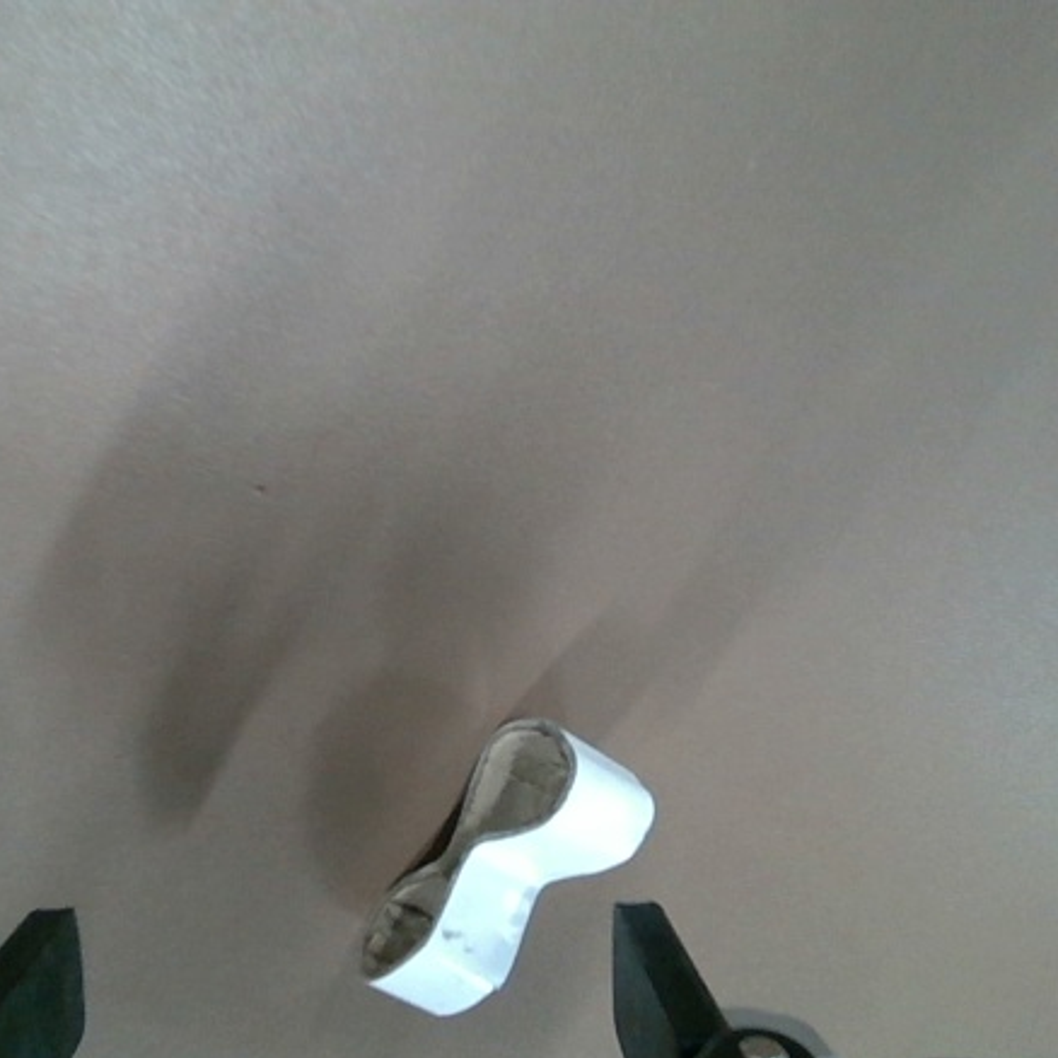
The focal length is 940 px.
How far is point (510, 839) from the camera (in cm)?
15.7
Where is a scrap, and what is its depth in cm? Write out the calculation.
Location: (513, 873)
Edge pixels: (421, 1008), (594, 749)
Apparent size = √((594 - 421)² + (1008 - 749)²) = 311 px
Actual size ≈ 5.7 cm
Distance = focal length × actual size / apparent size = 940 × 5.7 / 311 = 17.2 cm
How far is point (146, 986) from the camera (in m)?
0.178
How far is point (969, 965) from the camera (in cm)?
22.5
